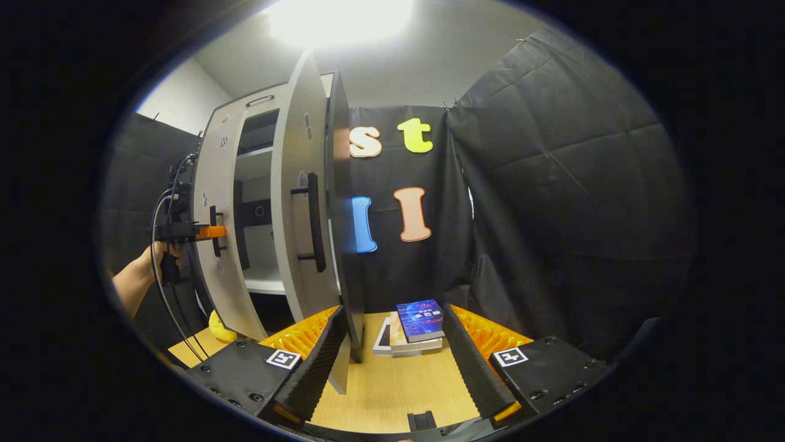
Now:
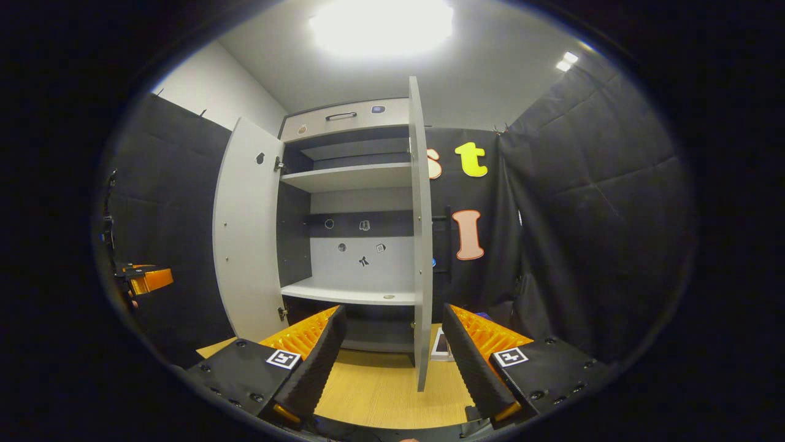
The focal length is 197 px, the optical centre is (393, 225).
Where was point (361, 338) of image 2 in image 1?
hidden
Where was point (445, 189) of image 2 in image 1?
[385, 167]
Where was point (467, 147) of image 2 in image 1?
[410, 123]
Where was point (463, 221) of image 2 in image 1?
[405, 199]
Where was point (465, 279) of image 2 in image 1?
[412, 262]
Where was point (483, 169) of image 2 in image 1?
[428, 145]
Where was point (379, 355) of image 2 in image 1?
hidden
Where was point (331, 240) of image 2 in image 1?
[262, 228]
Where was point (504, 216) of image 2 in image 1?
[453, 192]
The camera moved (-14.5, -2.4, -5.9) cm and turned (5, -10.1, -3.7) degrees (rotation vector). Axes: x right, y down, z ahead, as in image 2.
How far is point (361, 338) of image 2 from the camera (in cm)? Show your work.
In image 1: hidden, so can't triangulate
Depth by eye ≈ 56.8 cm
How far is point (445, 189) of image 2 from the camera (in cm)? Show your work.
In image 1: (385, 167)
Lens distortion: too large to triangulate
Depth by eye ≈ 110.3 cm
